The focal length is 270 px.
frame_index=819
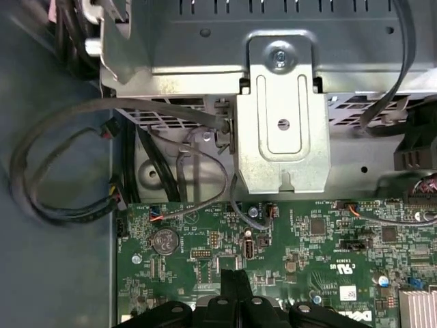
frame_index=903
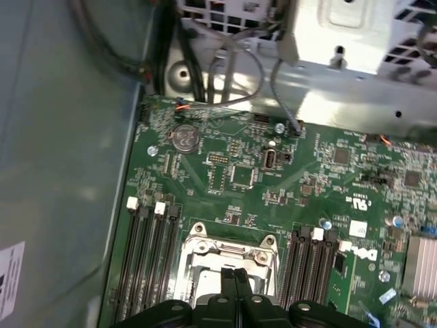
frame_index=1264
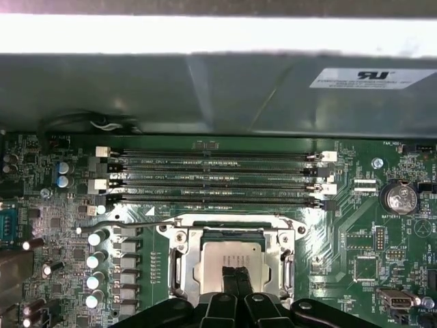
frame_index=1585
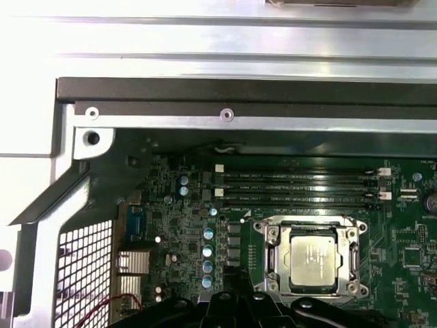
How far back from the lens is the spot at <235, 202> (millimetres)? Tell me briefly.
Somewhere near 243 mm.
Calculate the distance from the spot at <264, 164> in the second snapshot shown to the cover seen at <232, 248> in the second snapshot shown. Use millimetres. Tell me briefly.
The distance is about 67 mm.
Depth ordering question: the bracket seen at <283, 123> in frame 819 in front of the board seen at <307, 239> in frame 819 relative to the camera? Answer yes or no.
Yes
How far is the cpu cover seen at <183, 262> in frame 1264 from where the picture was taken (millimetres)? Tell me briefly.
177 mm or so.
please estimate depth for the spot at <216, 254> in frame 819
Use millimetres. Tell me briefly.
Somewhere near 217 mm.
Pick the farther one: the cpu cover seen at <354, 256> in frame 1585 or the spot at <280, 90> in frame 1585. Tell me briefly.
The cpu cover seen at <354, 256> in frame 1585, by depth.
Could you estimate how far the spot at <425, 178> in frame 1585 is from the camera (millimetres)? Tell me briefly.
Maybe 246 mm.
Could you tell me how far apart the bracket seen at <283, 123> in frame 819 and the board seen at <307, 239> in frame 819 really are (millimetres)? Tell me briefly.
118 mm
